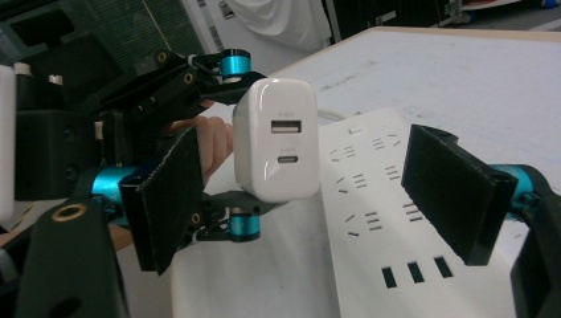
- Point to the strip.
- (376, 220)
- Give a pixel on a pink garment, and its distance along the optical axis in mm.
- I don't see the pink garment anywhere in the frame.
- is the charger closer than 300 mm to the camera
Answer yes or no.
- Yes
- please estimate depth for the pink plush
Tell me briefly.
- I can't tell, because I don't see any pink plush.
